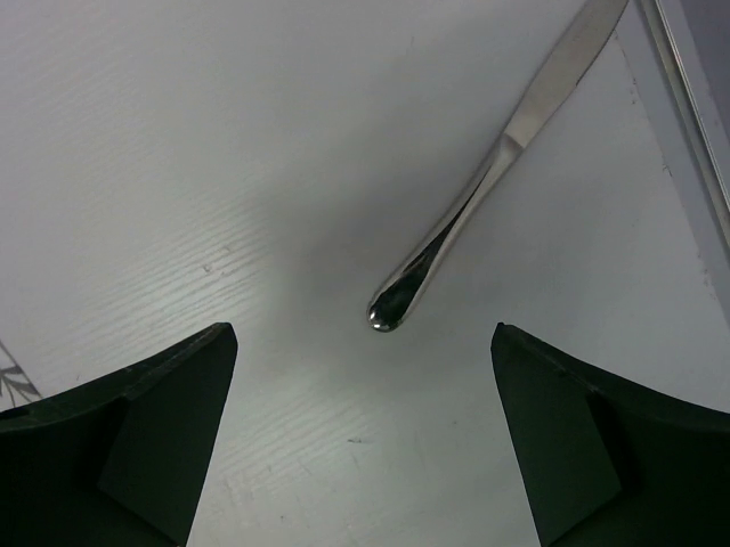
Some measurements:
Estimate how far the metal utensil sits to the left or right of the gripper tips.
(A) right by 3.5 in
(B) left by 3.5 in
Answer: (A) right by 3.5 in
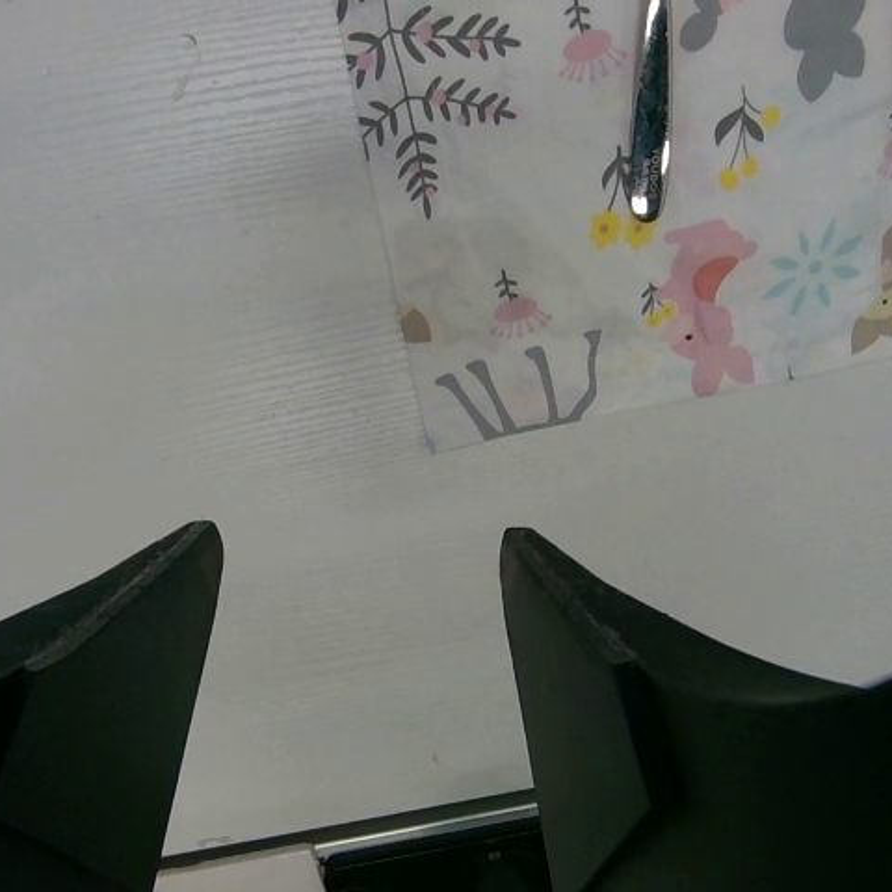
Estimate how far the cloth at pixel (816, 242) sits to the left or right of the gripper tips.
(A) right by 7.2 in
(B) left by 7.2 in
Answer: (A) right by 7.2 in
